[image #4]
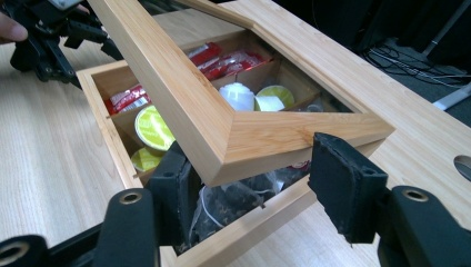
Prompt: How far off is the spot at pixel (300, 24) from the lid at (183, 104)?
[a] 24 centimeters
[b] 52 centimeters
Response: [b]

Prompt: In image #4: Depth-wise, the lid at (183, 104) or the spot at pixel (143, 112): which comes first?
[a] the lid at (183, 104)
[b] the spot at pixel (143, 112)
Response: [a]

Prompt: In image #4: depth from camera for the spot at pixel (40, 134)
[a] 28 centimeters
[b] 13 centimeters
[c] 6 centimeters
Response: [a]

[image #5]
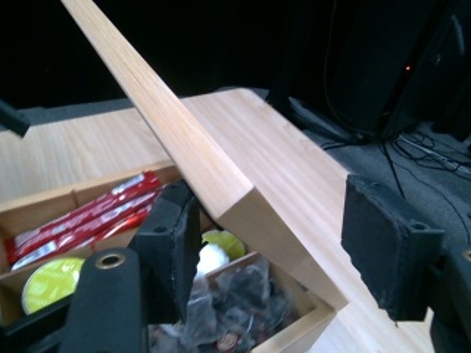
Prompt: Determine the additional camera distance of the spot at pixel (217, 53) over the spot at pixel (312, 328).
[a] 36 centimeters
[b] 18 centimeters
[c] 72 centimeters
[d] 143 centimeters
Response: [d]

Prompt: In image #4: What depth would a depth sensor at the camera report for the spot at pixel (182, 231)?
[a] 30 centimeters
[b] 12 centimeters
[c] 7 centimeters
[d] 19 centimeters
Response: [c]

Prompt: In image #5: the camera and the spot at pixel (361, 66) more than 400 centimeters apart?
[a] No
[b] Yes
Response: [a]

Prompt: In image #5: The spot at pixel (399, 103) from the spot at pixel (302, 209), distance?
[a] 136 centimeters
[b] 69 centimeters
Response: [a]

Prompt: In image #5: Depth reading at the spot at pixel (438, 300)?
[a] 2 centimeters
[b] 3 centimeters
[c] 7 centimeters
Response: [c]

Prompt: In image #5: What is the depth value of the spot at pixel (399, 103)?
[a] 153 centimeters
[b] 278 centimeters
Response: [a]

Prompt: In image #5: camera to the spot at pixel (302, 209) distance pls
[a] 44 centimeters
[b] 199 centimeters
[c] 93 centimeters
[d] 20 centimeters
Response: [a]

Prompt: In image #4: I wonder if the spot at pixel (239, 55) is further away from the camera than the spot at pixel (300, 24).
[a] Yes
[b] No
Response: [b]

